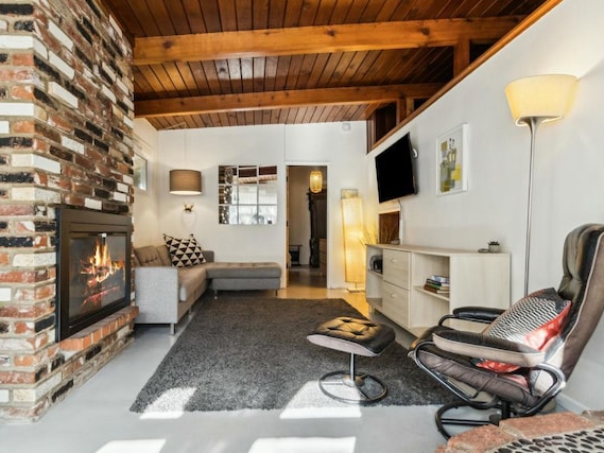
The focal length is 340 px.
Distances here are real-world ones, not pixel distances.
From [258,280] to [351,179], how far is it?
2.38 metres

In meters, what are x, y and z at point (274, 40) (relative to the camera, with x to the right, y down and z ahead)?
(-0.25, -1.68, 3.06)

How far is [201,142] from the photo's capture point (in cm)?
585

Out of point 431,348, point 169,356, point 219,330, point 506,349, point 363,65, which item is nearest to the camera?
point 506,349

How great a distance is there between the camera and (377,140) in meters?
5.45

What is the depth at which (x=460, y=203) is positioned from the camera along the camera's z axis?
296 cm

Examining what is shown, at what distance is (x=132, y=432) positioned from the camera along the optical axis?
1.66m

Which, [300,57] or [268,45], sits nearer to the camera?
[268,45]

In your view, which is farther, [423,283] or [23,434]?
[423,283]

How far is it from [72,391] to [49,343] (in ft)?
1.44

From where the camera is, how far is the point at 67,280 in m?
2.00

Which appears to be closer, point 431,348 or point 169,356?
point 431,348

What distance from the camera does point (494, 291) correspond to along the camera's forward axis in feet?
7.55

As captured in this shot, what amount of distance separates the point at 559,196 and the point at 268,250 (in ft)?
14.8

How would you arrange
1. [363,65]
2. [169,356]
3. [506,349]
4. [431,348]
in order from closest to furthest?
[506,349]
[431,348]
[169,356]
[363,65]

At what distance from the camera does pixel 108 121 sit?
2617mm

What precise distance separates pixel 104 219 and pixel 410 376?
2418 mm

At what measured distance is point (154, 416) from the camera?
1.80m

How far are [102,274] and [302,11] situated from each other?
8.67 ft

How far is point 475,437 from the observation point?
2.49 ft

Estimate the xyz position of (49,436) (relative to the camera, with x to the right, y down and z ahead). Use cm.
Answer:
(-122, 102, 163)

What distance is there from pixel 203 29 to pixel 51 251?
7.52ft

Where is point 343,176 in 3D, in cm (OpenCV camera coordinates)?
(72, -87, 589)
